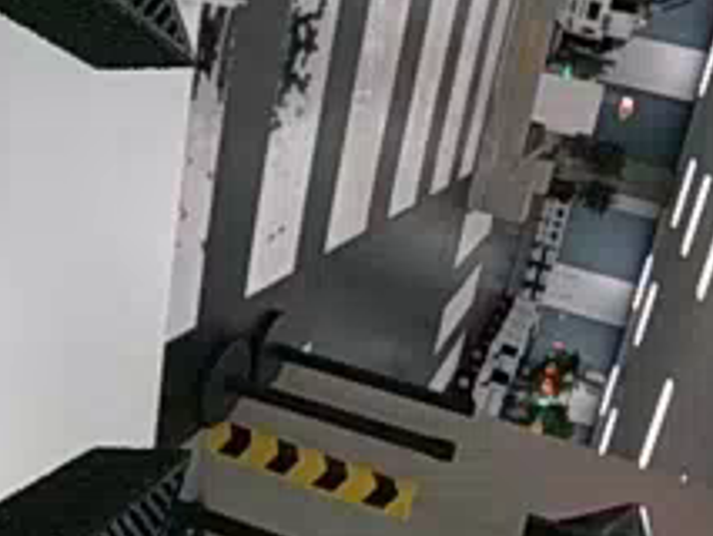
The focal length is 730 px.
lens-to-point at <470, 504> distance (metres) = 2.59
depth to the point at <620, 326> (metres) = 14.87
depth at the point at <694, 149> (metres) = 12.05
